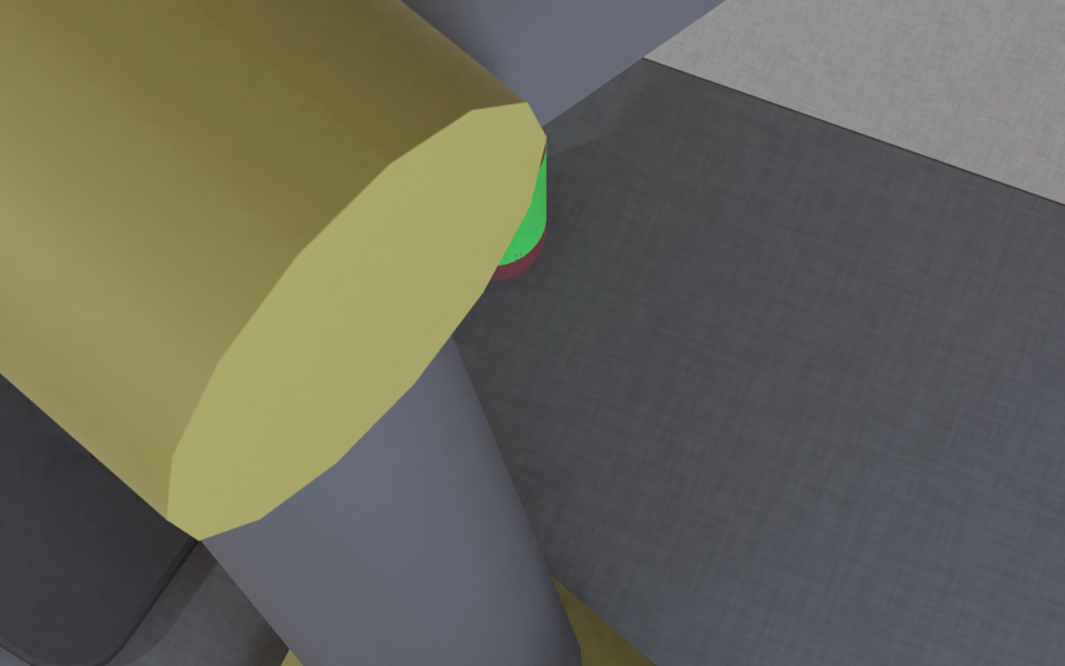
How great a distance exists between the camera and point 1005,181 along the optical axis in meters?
2.337

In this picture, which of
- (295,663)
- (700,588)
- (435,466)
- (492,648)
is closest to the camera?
(435,466)

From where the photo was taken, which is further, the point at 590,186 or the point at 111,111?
the point at 590,186

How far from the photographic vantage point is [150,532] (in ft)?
4.366

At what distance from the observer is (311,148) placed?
595 mm

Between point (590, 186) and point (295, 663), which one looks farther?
point (590, 186)

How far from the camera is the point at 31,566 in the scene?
1.325 meters

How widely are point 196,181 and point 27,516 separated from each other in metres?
0.760

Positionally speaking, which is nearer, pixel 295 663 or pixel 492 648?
pixel 492 648

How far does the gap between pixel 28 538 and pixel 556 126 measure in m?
0.283

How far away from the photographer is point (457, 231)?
0.648 m

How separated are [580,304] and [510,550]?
17.64 inches

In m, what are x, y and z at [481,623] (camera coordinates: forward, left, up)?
(0.948, 0.015, -0.083)

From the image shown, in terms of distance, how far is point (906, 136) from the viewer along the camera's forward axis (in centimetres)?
235.2

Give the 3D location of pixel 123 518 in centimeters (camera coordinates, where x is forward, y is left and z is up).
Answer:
(133.3, 16.4, -7.4)

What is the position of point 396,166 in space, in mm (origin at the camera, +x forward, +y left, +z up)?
(597, 24, 30)

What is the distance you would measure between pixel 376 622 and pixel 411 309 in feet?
0.807

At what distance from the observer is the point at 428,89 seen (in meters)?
0.610

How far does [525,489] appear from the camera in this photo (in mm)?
1348

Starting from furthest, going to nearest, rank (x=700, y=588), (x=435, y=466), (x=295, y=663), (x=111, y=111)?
(x=700, y=588) > (x=295, y=663) > (x=435, y=466) > (x=111, y=111)

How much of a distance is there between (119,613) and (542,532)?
172 mm

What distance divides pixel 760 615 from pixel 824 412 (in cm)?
9.2

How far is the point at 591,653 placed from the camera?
117.2 cm
